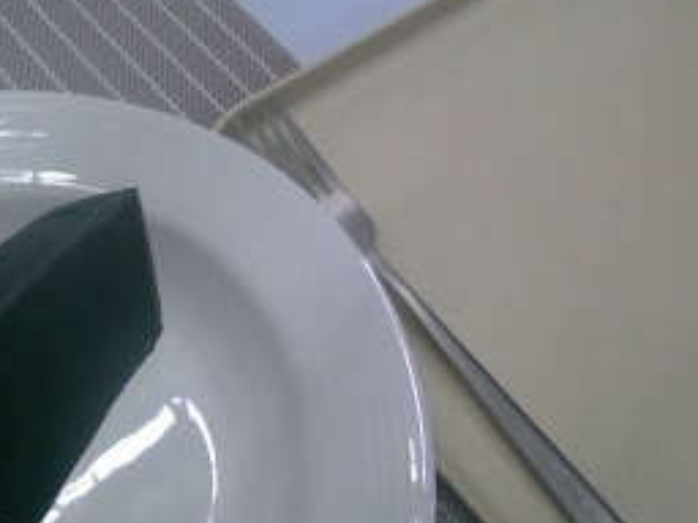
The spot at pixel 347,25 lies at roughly 252 mm from the camera.
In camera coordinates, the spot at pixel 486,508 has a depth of 166 mm.
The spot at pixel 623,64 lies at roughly 243 mm from the camera.
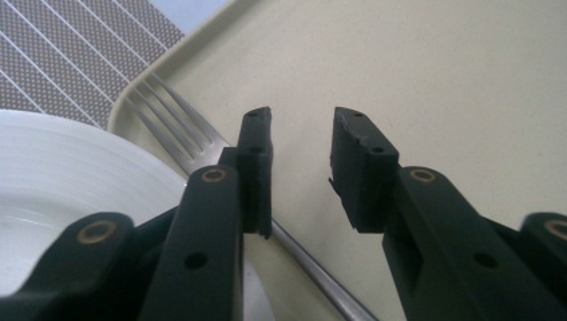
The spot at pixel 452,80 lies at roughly 153 mm from the camera.
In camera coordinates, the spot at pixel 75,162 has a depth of 107 mm.
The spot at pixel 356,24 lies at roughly 154 mm from the camera.
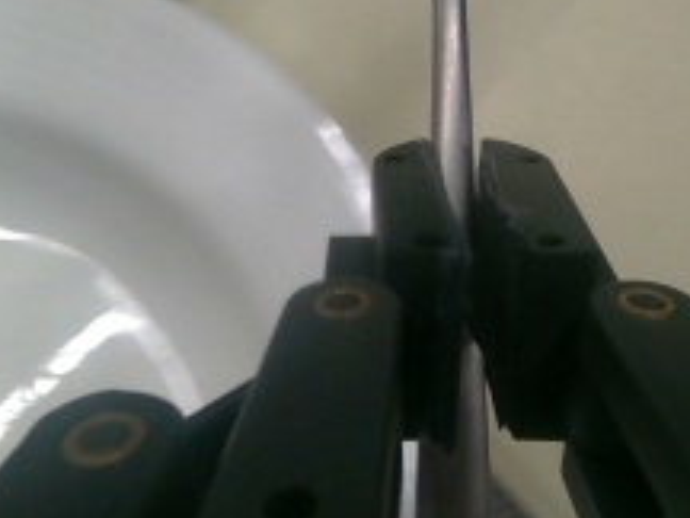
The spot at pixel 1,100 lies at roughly 138 mm from the camera.
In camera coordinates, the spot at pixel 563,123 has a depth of 164 mm.
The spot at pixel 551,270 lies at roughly 80 mm from the camera.
